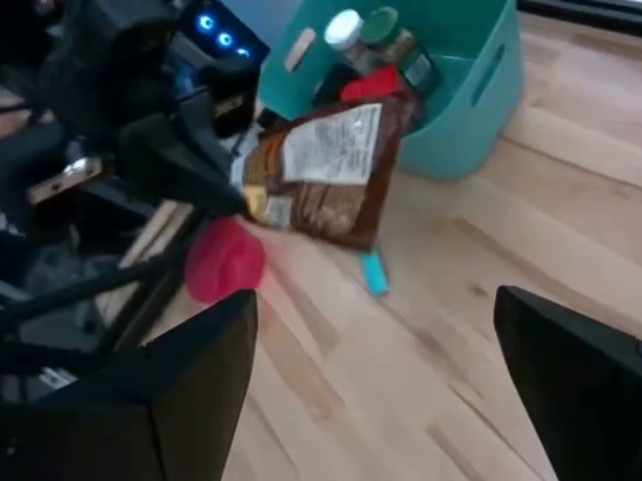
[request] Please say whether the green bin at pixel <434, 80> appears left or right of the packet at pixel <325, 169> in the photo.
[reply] right
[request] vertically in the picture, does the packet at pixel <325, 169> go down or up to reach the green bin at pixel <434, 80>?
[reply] up
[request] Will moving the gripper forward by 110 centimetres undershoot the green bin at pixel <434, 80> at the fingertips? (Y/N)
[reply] N
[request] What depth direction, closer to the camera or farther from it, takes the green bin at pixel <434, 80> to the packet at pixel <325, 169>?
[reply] closer
